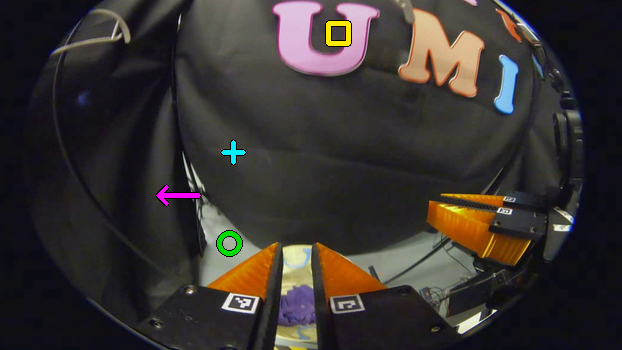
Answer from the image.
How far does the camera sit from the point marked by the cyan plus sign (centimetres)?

57cm

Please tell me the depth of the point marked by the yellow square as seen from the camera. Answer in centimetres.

38cm

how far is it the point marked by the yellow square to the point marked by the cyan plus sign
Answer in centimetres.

52cm

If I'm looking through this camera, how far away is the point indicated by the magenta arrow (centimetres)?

48cm

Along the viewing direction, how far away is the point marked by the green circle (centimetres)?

74cm

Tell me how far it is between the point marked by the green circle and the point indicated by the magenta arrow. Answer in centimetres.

40cm

